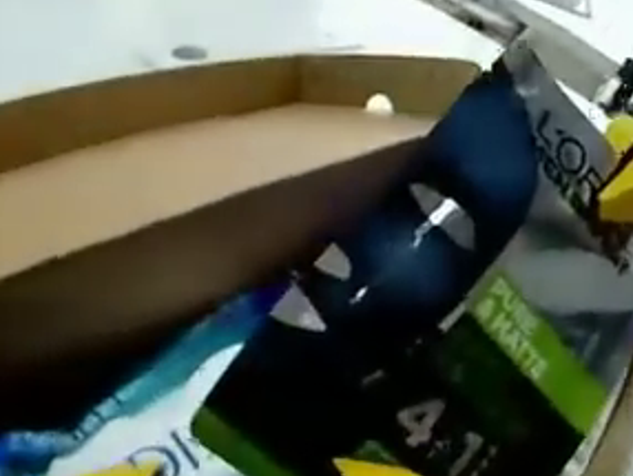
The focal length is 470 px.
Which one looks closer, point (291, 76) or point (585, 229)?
point (585, 229)

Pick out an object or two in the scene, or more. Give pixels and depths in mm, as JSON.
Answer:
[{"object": "open brown cardboard shoe box", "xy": [80, 207], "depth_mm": 149}]

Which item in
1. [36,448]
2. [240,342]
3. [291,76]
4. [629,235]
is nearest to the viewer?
[36,448]

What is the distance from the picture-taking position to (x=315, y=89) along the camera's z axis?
13.43 inches

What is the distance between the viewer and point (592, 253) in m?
0.141

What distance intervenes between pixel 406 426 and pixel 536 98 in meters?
0.110

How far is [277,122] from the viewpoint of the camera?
10.66 inches

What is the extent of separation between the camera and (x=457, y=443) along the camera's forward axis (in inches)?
5.10

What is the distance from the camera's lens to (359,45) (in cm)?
57.3

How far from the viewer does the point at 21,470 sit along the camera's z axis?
0.377ft

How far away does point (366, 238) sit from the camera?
132mm

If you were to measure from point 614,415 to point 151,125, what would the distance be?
0.294 meters

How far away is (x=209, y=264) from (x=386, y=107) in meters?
0.187

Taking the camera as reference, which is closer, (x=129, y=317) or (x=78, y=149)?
(x=129, y=317)

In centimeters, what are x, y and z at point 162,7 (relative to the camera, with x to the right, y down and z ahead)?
(-18.8, -30.0, 52.9)

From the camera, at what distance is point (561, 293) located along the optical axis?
0.140 m

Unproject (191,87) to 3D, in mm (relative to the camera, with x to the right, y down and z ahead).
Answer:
(-79, -99, 286)

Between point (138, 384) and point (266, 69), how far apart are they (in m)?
0.246
